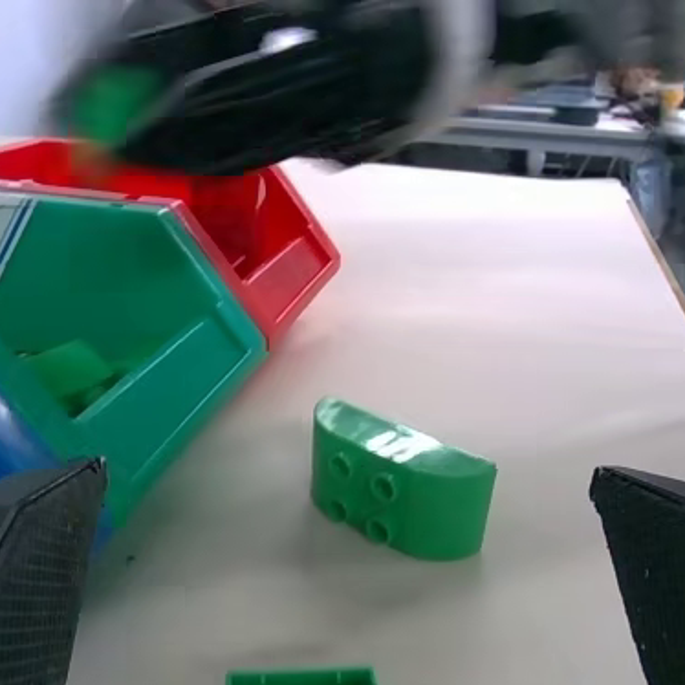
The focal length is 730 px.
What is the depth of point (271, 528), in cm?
23.0
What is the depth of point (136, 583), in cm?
20.5
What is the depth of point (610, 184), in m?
0.695
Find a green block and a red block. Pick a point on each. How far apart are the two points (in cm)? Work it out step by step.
Green block: at (405, 489), depth ~ 20.9 cm
Red block: at (251, 220), depth ~ 33.3 cm
Offset in the image plane ~ 12.7 cm
Depth offset = 33.3 - 20.9 = 12.4 cm
Straight-line distance = sqrt(offset in the image plane**2 + depth offset**2) = sqrt(12.7**2 + 12.4**2) = 17.7 cm
